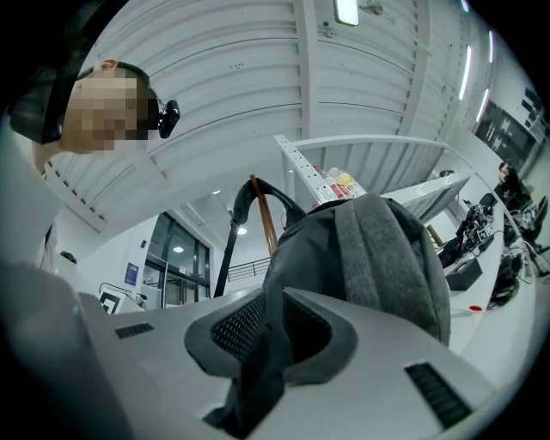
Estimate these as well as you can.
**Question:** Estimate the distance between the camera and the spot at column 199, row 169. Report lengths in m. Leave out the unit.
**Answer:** 1.42

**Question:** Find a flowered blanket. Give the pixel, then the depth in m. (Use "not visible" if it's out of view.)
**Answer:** not visible

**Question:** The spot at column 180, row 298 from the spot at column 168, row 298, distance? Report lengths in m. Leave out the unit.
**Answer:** 0.47

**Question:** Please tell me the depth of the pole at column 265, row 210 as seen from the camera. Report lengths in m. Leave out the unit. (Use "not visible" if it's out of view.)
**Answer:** 0.42

